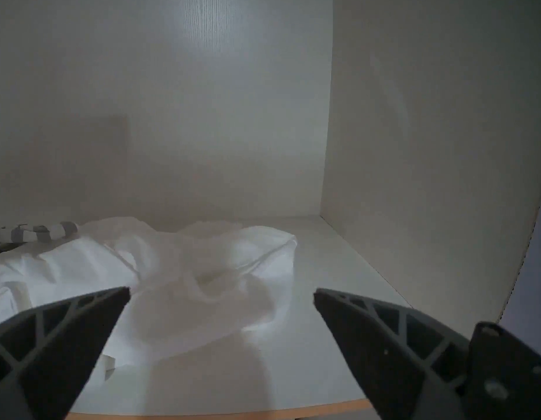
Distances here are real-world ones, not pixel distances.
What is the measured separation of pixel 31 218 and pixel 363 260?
796 millimetres

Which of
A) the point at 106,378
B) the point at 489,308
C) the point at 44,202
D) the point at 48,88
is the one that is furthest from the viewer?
the point at 44,202

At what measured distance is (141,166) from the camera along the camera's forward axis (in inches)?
25.01

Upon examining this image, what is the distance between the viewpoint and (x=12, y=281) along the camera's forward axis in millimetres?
189

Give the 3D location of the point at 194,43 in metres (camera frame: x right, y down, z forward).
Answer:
(-0.154, -0.357, 0.569)

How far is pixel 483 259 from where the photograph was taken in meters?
0.30

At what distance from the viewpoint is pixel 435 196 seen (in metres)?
0.37

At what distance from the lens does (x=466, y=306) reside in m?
0.32

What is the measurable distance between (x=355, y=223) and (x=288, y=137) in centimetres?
25.1

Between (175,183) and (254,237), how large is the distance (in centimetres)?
30.9

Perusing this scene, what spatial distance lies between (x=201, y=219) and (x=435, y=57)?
571mm

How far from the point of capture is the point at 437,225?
370 mm

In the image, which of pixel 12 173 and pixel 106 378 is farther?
pixel 12 173

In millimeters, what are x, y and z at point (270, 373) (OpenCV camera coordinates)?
(3, 172, 291)

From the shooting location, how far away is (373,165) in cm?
51.5

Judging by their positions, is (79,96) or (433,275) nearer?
(433,275)

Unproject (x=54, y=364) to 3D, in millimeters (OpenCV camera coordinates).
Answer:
(-53, 39, 58)

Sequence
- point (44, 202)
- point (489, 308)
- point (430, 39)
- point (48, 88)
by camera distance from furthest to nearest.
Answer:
1. point (44, 202)
2. point (48, 88)
3. point (430, 39)
4. point (489, 308)

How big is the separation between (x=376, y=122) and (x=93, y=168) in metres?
0.61

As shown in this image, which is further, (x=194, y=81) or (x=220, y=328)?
(x=194, y=81)

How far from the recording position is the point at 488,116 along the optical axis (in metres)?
0.28

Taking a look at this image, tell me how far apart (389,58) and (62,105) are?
662 millimetres

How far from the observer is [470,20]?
0.909ft
